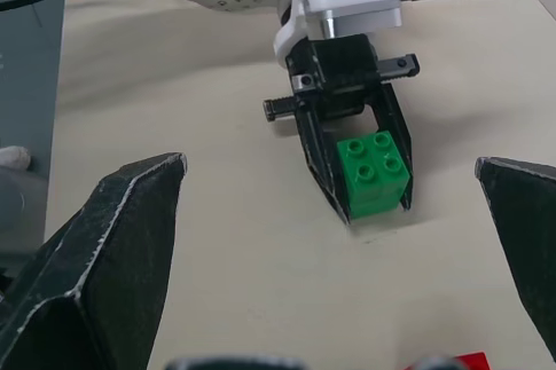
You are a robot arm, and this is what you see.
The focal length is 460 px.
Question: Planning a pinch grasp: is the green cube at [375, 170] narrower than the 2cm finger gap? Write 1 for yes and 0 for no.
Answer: 0

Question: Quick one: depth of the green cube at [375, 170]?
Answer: 0.234m

